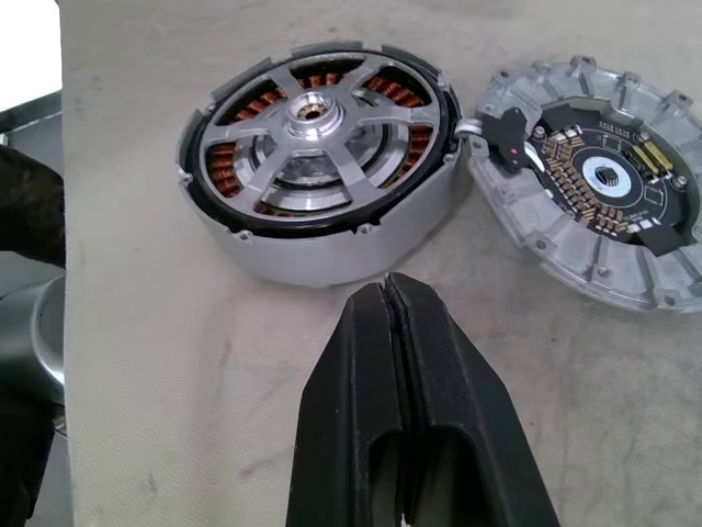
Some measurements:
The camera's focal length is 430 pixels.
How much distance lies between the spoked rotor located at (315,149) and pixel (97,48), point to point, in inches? around 8 inches
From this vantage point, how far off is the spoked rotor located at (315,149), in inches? around 6 inches
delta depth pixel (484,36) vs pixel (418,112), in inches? around 2 inches
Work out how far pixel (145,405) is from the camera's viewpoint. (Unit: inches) around 5 inches
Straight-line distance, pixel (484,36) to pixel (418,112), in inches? around 3 inches
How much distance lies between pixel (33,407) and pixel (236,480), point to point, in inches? around 10 inches
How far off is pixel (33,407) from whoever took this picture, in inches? around 11 inches
